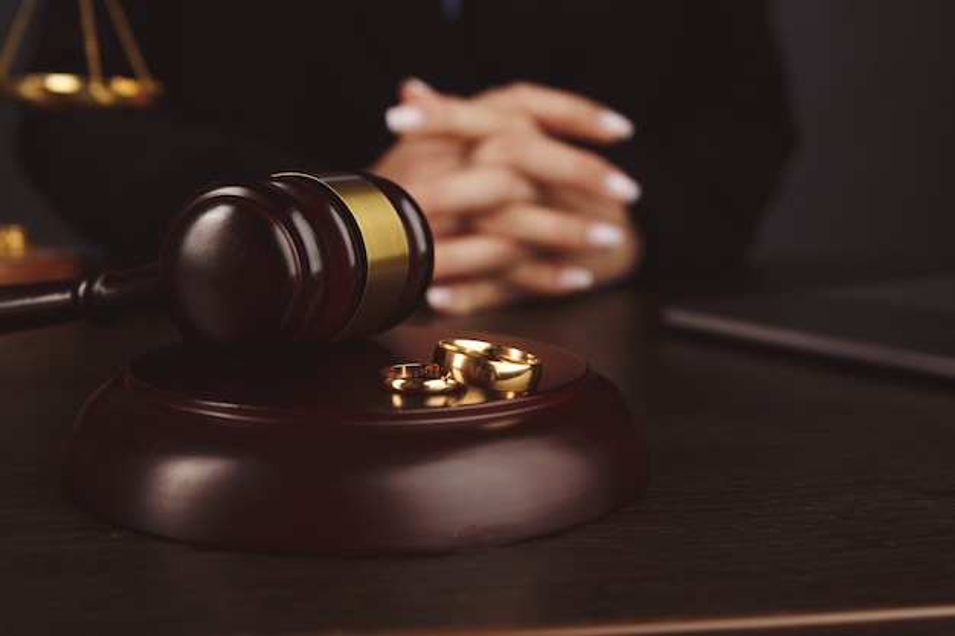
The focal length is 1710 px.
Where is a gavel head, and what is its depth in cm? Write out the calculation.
Position in the image: (295, 261)
Endpoints: (163, 276), (432, 246)
Apparent size = sqrt((432 - 163)^2 + (276 - 246)^2) = 271 px
True size: about 5.6 cm
Depth = focal length * true size / apparent size = 1710 * 5.6 / 271 = 35.3 cm
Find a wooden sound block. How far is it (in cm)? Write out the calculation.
Position in the image: (350, 450)
Endpoints: (70, 450), (643, 455)
Apparent size = sqrt((643 - 70)^2 + (455 - 450)^2) = 573 px
True size: about 11.3 cm
Depth = focal length * true size / apparent size = 1710 * 11.3 / 573 = 33.7 cm
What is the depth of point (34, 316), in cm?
39.0
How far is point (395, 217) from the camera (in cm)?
37.9
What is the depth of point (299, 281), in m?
0.348
